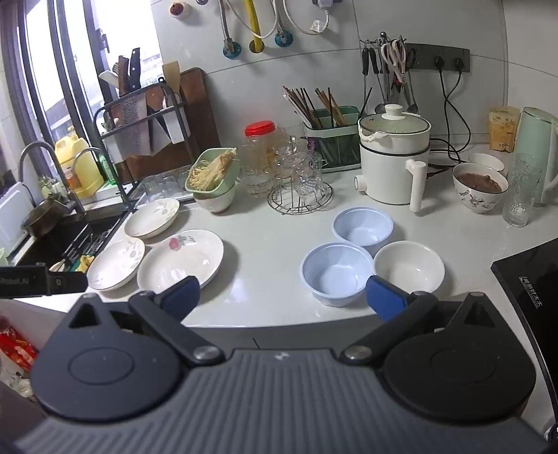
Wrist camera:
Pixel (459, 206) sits 20.3 inches from the camera.
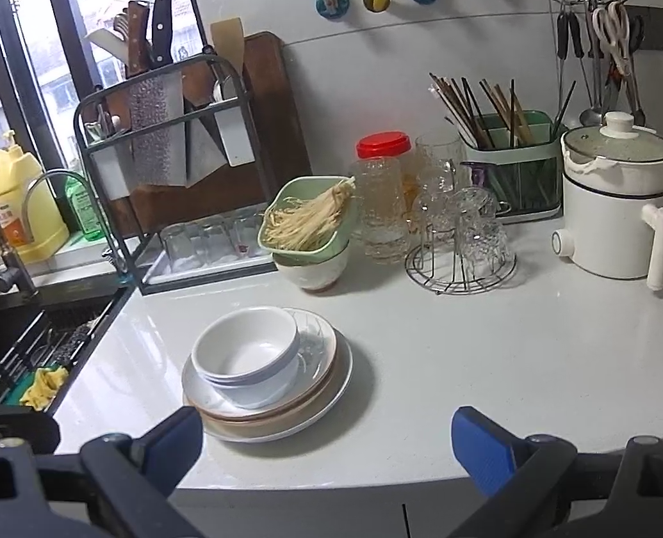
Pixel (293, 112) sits 30.5 inches from the camera.
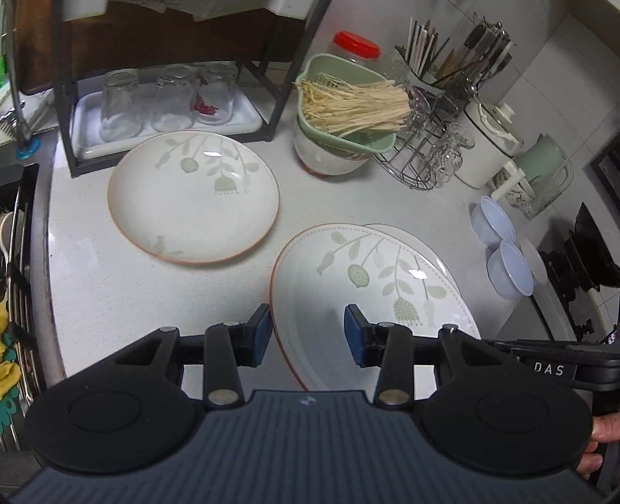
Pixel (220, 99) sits 14.5 inches from the camera.
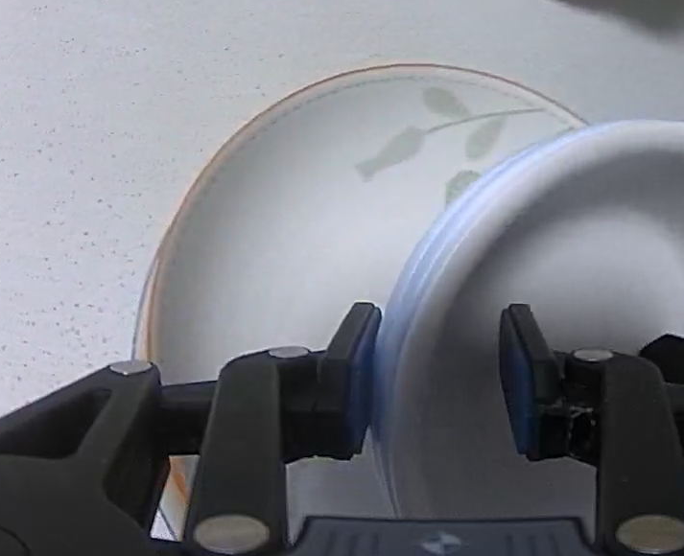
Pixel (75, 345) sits 9.0 inches from the camera.
